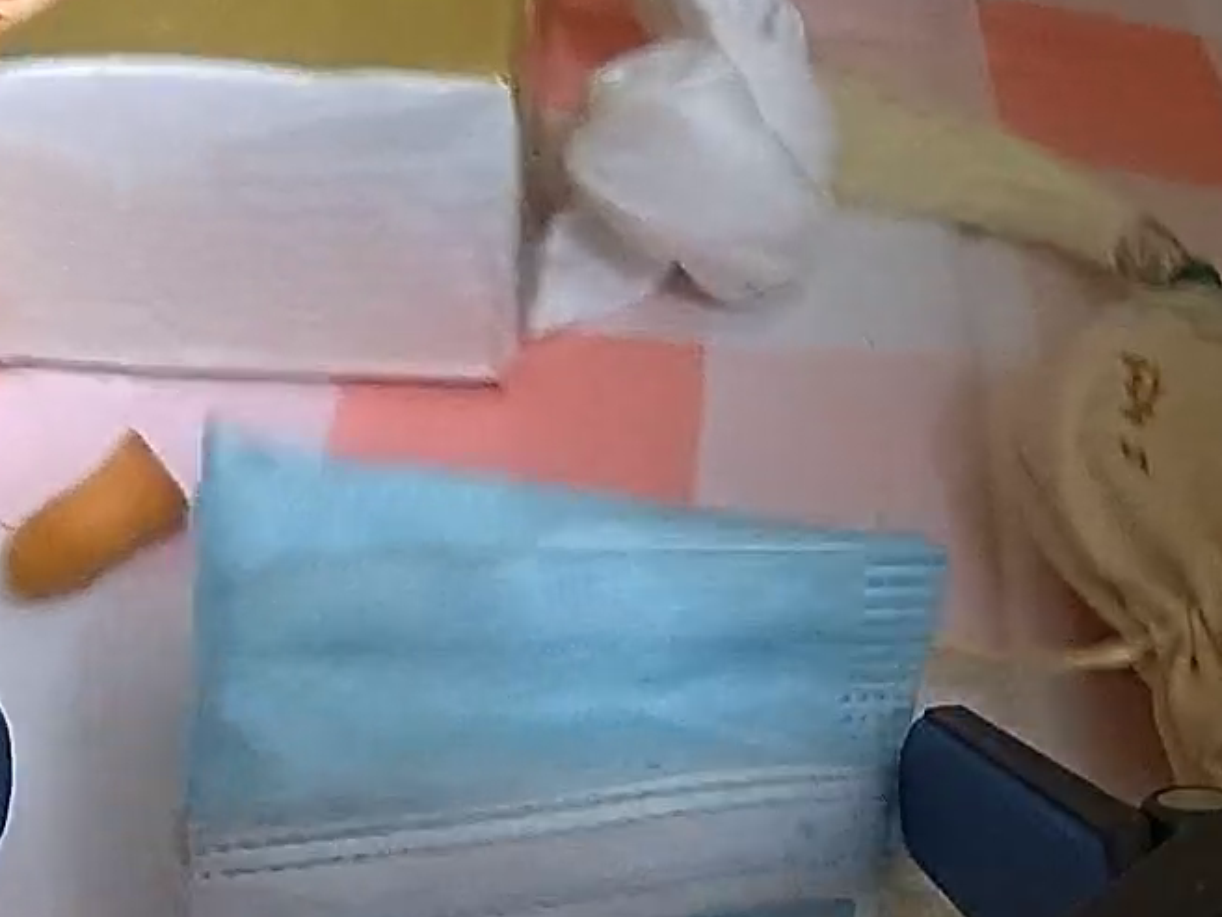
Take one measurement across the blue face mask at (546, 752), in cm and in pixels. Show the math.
Actual span ≈ 6.4 cm
Edge pixels: (192, 705), (893, 799)
Span in pixels = √((893 − 192)² + (799 − 705)²) = 707 px
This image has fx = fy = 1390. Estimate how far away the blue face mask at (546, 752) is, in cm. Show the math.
Depth = focal length × actual span ÷ span in pixels = 1390 × 6.4 ÷ 707 = 12.6 cm
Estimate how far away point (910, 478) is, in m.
0.199
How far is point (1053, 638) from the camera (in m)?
0.180
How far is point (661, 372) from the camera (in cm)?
21.5
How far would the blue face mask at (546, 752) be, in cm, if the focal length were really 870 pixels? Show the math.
Depth = focal length × actual span ÷ span in pixels = 870 × 6.4 ÷ 707 = 7.9 cm
